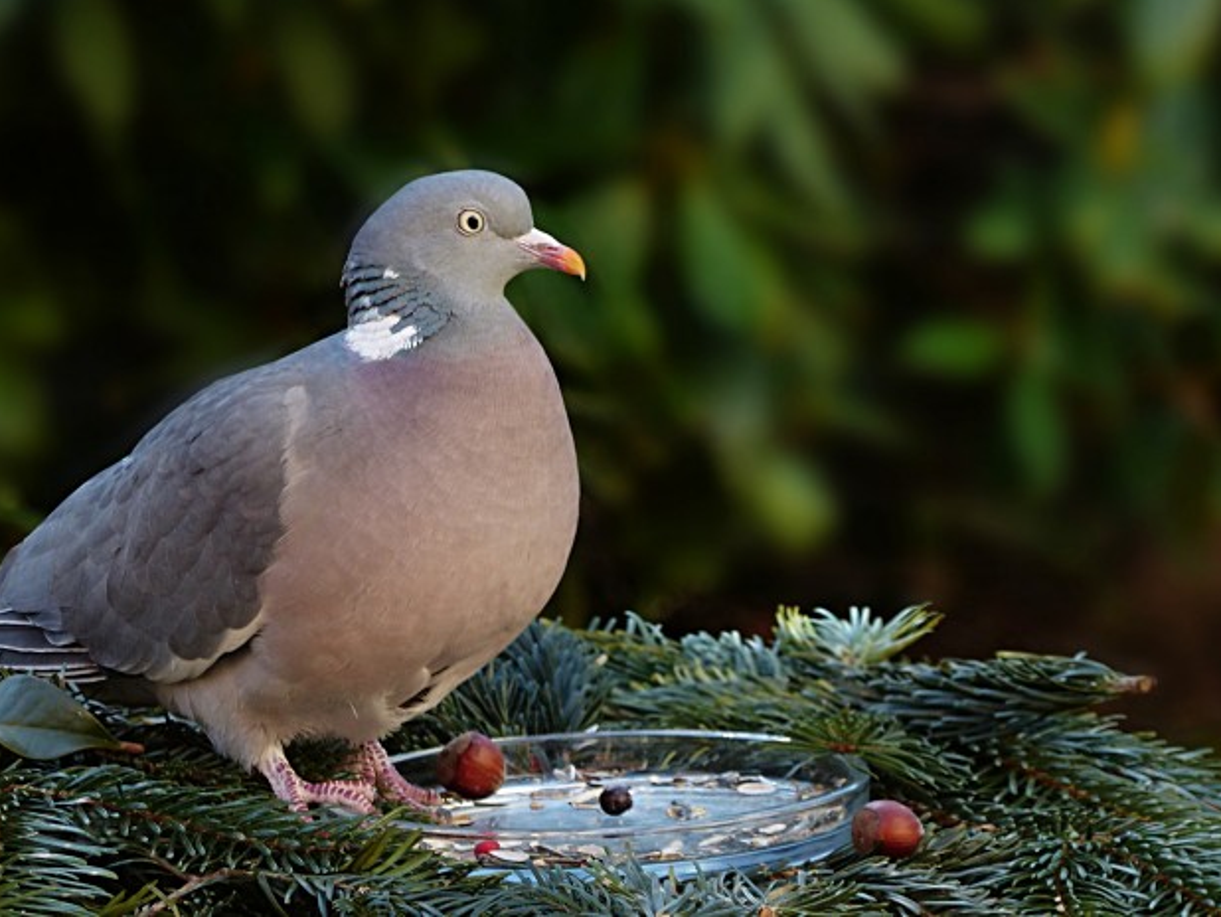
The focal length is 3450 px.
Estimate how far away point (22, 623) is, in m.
1.385
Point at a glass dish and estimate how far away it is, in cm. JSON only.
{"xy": [668, 801], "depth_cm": 125.0}
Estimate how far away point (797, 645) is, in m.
1.447
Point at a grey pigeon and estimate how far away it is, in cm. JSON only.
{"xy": [321, 514], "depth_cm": 128.0}
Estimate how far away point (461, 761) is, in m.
1.262
